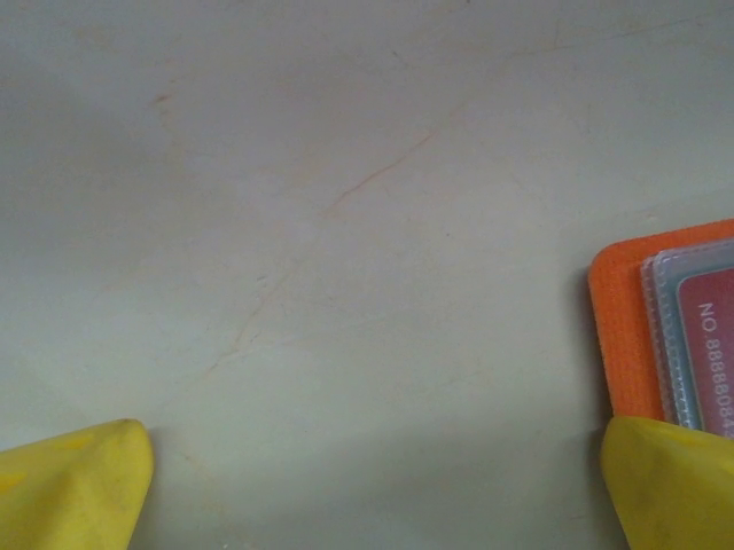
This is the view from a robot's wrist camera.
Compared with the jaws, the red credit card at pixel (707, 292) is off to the right.
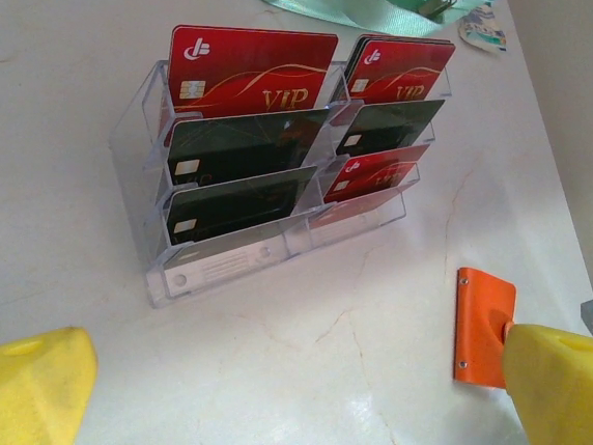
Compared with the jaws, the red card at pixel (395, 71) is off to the right.
